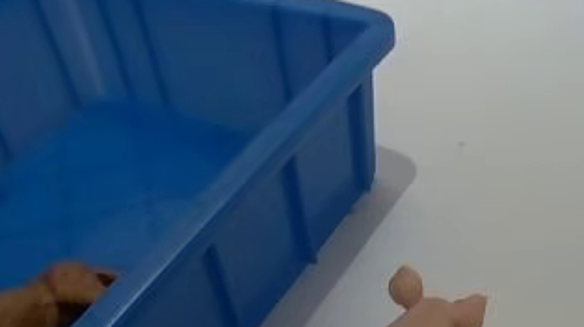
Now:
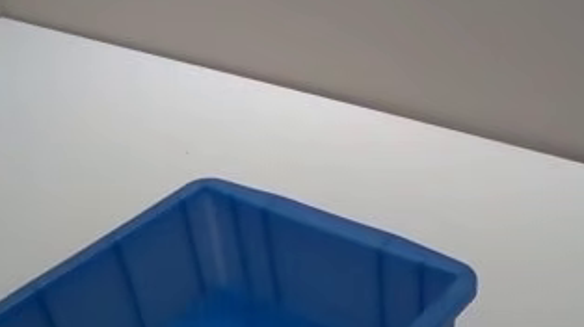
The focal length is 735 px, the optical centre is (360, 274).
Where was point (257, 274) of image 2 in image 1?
[138, 72]
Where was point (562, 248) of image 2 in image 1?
[493, 23]
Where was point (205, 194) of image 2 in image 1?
out of view
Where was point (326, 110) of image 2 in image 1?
out of view
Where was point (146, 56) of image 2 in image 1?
out of view
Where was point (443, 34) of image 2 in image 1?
out of view
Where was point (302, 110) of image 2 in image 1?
out of view
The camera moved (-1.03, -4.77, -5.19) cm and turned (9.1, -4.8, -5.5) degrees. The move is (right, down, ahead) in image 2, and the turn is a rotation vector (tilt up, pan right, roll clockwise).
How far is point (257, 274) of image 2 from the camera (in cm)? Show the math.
Match in image 1: (138, 72)
Lens distortion: small
Corrected for the turn = (138, 72) rotated by (-9.1, 4.8, 5.5) degrees = (223, 180)
Disparity in y = 180 − 274 = -94 px
Pixels from centre = 180 − 274 = -94 px
Depth = (focal length × move down − pixels from centre × move ahead) / disparity = (735 × (-4.77) − (-94) × (-5.19)) / (-94) = (-3505.95 − 487.86) / (-94) = -3993.81 / (-94) = 42.5 cm
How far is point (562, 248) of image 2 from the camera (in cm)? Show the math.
Match in image 1: (493, 23)
Lens distortion: small
Corrected for the turn = (493, 23) rotated by (-9.1, 4.8, 5.5) degrees = (569, 160)
Disparity in y = 160 − 248 = -88 px
Pixels from centre = 160 − 274 = -114 px
Depth = (focal length × move down − pixels from centre × move ahead) / disparity = (735 × (-4.77) − (-114) × (-5.19)) / (-88) = (-3505.95 − 591.66) / (-88) = -4097.61 / (-88) = 46.6 cm
